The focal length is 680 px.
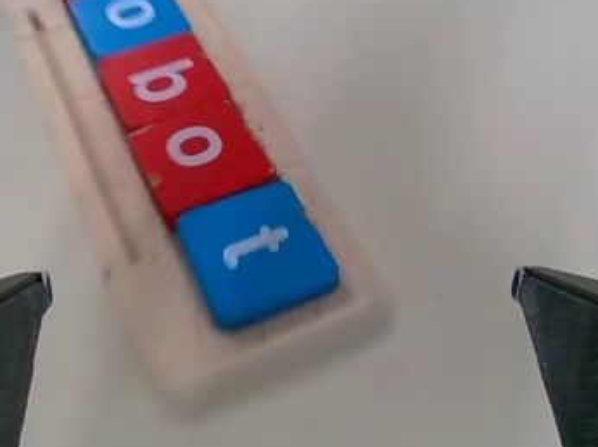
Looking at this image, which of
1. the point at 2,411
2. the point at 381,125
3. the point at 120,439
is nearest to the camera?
the point at 2,411

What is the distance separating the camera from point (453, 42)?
0.710 ft

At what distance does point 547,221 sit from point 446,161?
0.098ft

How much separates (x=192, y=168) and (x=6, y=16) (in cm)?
10.1

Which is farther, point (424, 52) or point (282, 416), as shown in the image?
point (424, 52)

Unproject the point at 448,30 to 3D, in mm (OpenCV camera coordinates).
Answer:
(47, -61, 220)

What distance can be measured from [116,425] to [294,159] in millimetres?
82

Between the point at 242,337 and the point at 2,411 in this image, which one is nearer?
the point at 2,411

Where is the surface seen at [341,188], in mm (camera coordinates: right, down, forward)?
(11, -9, 179)

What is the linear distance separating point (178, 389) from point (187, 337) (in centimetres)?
1.2

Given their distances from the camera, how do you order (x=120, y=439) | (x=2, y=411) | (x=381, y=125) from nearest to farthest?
(x=2, y=411), (x=120, y=439), (x=381, y=125)

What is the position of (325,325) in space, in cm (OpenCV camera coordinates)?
(0.6, 2.3, 15.7)

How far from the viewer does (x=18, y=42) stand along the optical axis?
8.40 inches

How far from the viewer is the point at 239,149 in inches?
6.90

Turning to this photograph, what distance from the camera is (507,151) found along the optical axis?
0.191 metres

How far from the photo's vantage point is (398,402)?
5.80 inches

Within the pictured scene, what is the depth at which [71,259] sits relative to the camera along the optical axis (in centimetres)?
16.4

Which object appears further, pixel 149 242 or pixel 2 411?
pixel 149 242

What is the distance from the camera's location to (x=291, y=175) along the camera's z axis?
181 millimetres

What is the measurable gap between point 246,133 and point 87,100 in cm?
5.0

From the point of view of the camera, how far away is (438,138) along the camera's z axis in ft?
0.628

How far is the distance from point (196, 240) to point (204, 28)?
0.082 metres

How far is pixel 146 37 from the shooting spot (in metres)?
0.198
